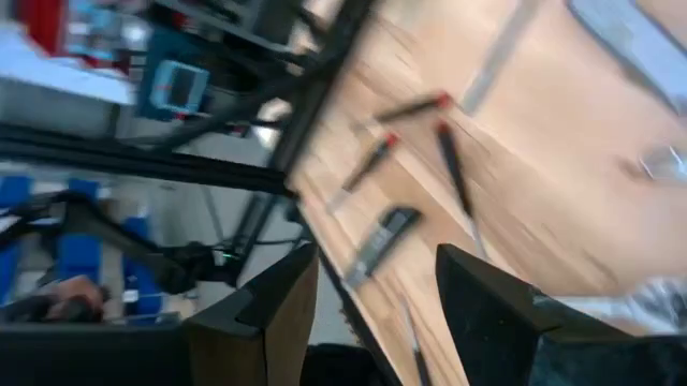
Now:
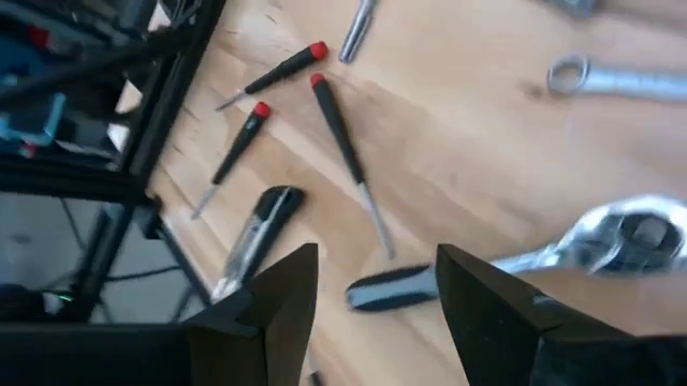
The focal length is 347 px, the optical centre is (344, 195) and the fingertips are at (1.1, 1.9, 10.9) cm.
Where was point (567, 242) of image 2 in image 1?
[634, 300]
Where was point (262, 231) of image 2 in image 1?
[384, 236]
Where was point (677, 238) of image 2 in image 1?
out of view
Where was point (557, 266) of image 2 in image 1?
[627, 315]
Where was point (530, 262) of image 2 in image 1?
[602, 308]
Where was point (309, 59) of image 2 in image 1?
[432, 102]
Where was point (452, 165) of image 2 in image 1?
[546, 215]
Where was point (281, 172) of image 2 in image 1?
[403, 192]
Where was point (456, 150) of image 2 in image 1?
[552, 204]
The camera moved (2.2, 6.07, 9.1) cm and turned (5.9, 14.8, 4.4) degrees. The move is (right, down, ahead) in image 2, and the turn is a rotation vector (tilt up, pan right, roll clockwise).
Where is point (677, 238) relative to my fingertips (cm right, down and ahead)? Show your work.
In image 1: out of view, so can't triangulate
Depth by eye ~ 14.8 cm
Right of the camera ~ 14.4 cm
Down from the camera ~ 1.9 cm
Offset = (right, down, depth) - fingertips = (14.4, 1.9, 14.8) - (1.1, 1.9, 10.9) = (13.3, 0.0, 3.9) cm
If I closed now, would that point be between the fingertips? no
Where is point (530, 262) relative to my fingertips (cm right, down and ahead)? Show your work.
In image 1: (602, 308)
Lens distortion: small
Without the rotation = (602, 308) rotated by (-5.9, -14.8, -4.4) degrees = (497, 315)
Shift in y = 315 - 262 = 53 px
Pixels from centre = 315 - 195 = 120 px
Depth = (focal length * move down - pixels from centre * move ahead) / shift = (347 * 6.07 - 120 * 9.1) / 53 = (2106.29 - 1092) / 53 = 1014.29 / 53 = 19.1 cm
Right of the camera = (x - centre x) * depth / focal length = (530 - 344) * 19.1 / 347 = 10.2 cm
Down from the camera = (y - centre y) * depth / focal length = (262 - 195) * 19.1 / 347 = 3.7 cm
Offset = (right, down, depth) - fingertips = (10.2, 3.7, 19.1) - (1.1, 1.9, 10.9) = (9.1, 1.8, 8.2) cm
If I closed now, would that point be between the fingertips? no
